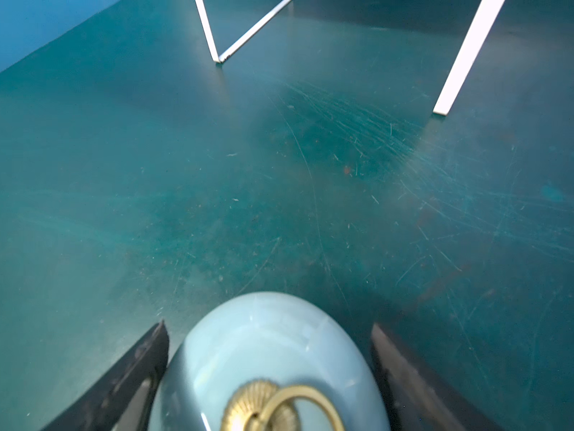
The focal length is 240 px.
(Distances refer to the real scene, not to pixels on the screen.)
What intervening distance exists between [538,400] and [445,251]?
0.080 m

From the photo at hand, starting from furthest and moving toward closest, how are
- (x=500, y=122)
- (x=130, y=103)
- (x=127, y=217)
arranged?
(x=130, y=103)
(x=500, y=122)
(x=127, y=217)

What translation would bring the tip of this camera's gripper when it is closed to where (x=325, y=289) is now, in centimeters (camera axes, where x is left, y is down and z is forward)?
(-3.5, 0.2, 7.8)

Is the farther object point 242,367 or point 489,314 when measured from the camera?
point 489,314

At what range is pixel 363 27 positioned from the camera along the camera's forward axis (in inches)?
13.83

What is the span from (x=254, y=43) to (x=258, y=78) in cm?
9.3

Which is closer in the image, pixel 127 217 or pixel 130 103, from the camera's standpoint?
pixel 127 217

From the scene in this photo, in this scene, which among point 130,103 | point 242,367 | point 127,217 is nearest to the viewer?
point 242,367

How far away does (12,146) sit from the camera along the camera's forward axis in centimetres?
28.4

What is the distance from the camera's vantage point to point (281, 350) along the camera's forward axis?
7.6cm

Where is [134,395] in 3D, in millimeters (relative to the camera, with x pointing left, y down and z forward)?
(50, 55, 77)

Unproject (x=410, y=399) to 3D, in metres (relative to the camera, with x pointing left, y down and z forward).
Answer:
(-0.035, 0.050, 0.077)

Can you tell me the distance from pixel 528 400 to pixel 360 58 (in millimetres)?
327

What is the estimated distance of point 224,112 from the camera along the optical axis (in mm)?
281

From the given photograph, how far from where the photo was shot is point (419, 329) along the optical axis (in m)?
0.161

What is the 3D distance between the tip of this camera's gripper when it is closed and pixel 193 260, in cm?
11.6

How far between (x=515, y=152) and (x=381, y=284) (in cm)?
16.7

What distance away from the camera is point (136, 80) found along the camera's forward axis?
13.34 inches

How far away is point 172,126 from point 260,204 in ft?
0.529

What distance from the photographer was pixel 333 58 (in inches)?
12.54

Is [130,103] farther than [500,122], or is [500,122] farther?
[130,103]

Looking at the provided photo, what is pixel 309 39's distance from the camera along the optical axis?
1.145 feet

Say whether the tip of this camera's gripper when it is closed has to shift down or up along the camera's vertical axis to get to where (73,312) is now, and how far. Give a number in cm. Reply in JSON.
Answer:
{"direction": "down", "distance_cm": 2.4}

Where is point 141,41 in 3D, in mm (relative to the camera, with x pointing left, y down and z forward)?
(268, -298, 405)

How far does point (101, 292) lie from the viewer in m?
0.182

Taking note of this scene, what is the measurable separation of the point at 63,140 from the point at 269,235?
308 mm

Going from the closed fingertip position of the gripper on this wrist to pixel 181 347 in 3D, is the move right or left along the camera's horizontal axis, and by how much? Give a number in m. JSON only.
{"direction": "left", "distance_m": 0.027}
